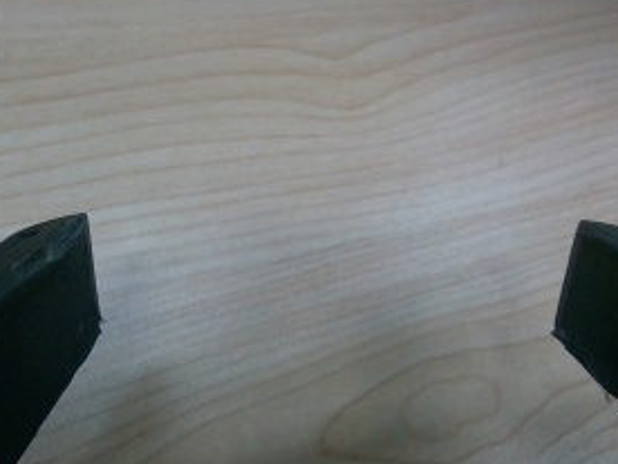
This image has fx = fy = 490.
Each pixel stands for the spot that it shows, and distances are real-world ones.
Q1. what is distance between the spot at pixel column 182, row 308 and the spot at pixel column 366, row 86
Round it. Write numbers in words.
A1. Four inches.

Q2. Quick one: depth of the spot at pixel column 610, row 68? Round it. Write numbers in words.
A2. Seven inches.

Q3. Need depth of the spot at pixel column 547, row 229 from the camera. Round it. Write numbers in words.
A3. Six inches.

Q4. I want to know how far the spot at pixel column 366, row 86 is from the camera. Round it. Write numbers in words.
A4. Seven inches.

